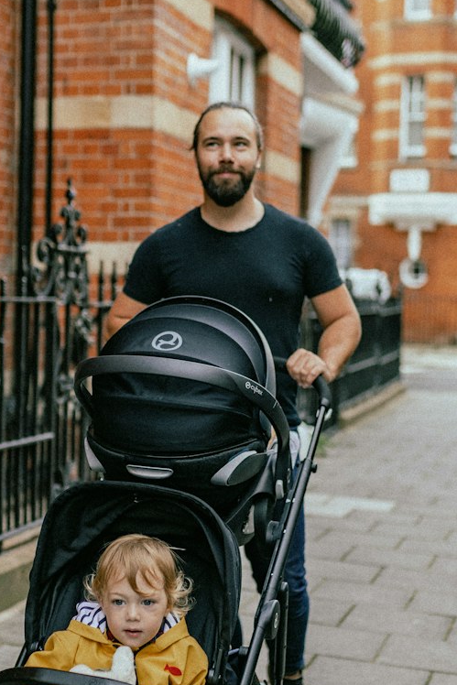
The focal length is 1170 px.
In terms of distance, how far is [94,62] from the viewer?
7724 millimetres

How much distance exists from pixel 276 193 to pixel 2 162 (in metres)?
4.19

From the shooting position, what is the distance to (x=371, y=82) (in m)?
31.3

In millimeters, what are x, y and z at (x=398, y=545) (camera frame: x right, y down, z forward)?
(1055, 1257, 7219)

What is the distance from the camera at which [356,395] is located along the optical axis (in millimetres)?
13973

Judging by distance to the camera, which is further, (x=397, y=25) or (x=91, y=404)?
(x=397, y=25)

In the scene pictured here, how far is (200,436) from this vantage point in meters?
3.05

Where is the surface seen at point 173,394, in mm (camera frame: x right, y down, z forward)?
(-144, 136, 3060)

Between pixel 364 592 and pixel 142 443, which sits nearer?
pixel 142 443

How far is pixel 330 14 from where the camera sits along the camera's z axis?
43.1 feet

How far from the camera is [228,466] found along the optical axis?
120 inches

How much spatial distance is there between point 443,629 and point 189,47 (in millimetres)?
4648

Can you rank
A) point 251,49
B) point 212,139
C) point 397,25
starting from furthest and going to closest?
point 397,25 → point 251,49 → point 212,139

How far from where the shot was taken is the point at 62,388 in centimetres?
630

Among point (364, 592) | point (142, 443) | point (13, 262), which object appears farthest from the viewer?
point (13, 262)

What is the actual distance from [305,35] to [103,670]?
32.9 ft

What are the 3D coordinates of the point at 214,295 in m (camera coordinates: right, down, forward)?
(-0.04, -0.15, 3.78)

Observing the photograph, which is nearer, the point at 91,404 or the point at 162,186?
the point at 91,404

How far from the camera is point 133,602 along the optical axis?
2.80 metres

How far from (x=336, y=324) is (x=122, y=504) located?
3.98ft

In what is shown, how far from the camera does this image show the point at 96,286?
25.4 ft

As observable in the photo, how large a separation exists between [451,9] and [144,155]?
81.5ft

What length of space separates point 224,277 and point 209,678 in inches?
54.4
